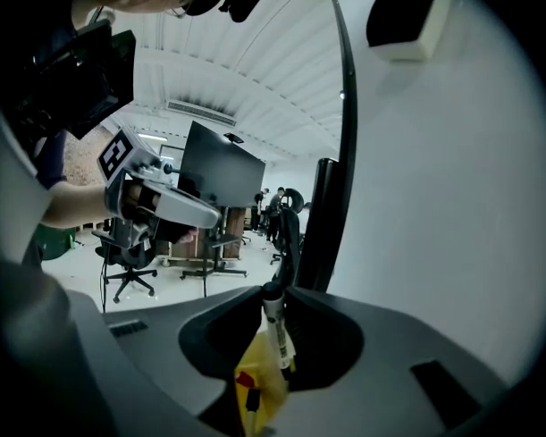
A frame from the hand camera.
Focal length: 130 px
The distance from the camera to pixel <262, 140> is 3.73 m.
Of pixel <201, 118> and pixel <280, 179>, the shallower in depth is pixel <201, 118>.
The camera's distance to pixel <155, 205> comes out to 0.13 m.
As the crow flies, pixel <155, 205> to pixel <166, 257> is 2.06 m.
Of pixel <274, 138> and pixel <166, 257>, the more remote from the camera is pixel <274, 138>.
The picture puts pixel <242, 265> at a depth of 2.24 m.
